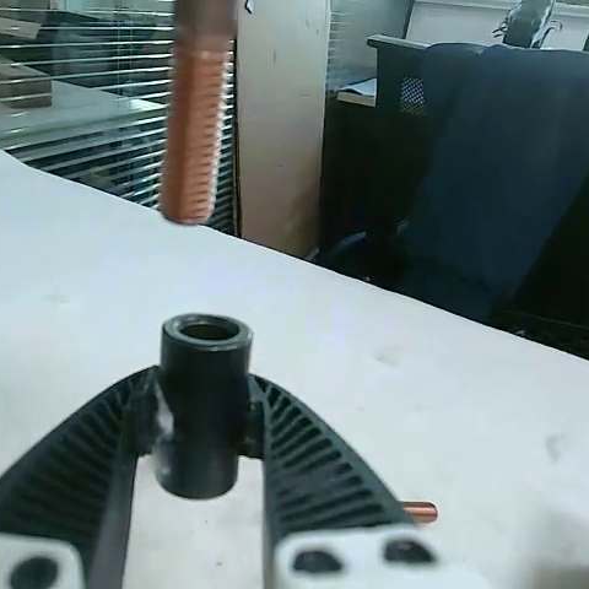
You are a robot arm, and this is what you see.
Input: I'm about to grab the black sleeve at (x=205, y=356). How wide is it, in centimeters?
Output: 2.0 cm, roughly.
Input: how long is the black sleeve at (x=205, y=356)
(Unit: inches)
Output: About 1.6 in.
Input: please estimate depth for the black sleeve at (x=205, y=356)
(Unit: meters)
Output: Somewhere near 0.113 m.
